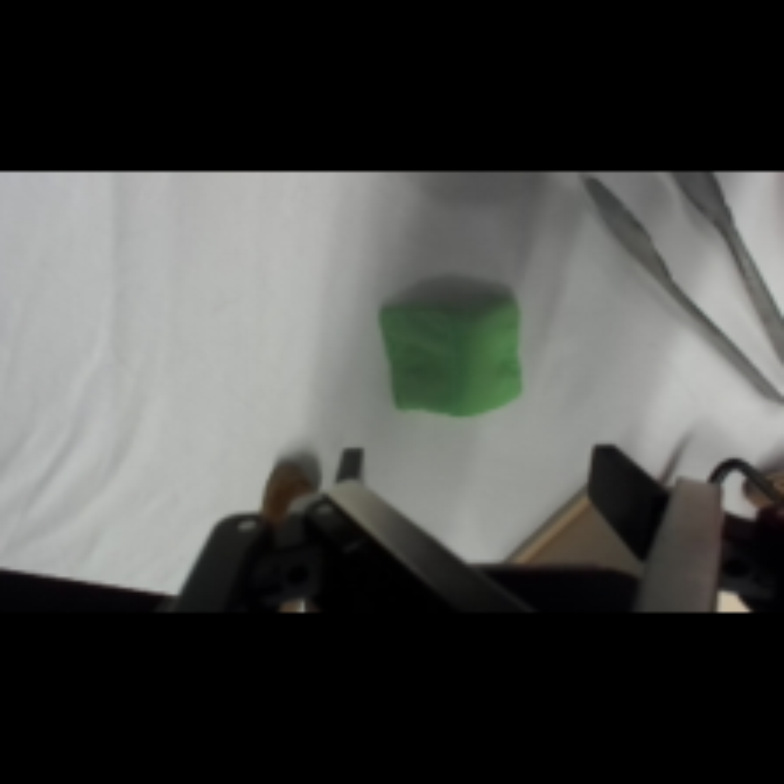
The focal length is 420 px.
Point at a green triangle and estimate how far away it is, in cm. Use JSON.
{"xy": [453, 351], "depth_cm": 28.1}
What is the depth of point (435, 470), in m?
0.349
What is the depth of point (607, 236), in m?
0.294
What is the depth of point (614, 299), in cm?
30.6
